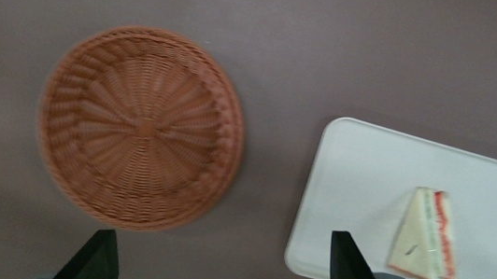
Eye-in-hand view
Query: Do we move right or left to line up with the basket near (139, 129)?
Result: left
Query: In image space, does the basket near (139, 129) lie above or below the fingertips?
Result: above
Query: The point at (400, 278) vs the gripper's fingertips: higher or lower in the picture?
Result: lower
